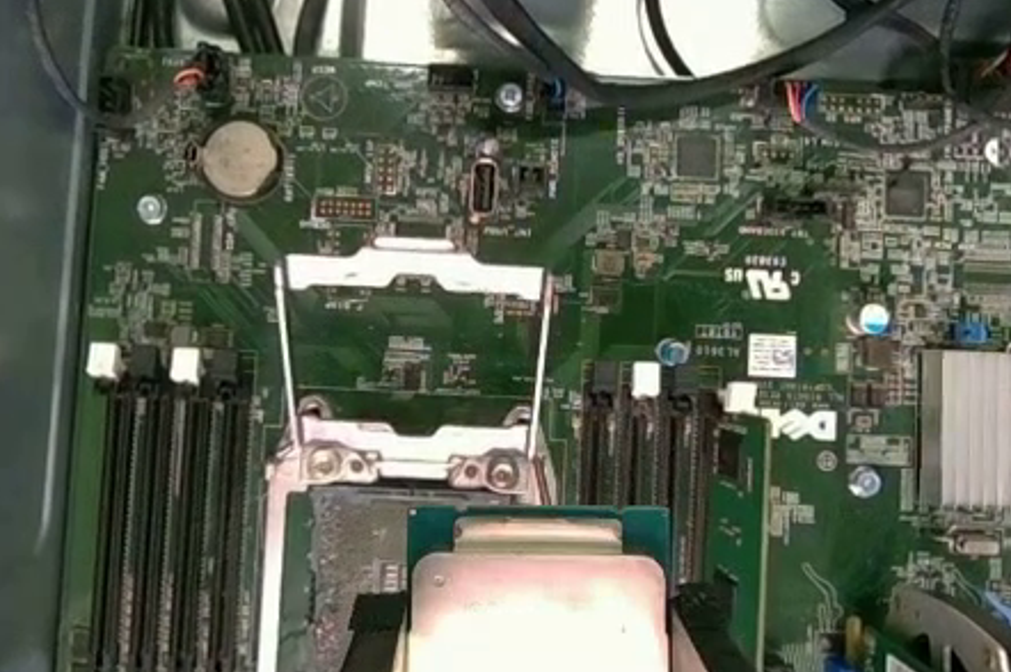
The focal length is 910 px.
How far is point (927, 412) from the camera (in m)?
0.24
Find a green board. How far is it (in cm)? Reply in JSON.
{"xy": [378, 124], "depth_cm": 24.6}
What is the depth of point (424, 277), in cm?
24.3
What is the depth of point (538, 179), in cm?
24.2
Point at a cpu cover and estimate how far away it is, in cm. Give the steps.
Position in the image: (380, 268)
Edge pixels: (284, 261), (542, 274)
Size in the image = √((542 − 284)² + (274 − 261)²) = 258 px
Real size ≈ 6.9 cm
Distance from the camera = focal length × real size ÷ size in the image = 910 × 6.9 ÷ 258 = 24.3 cm
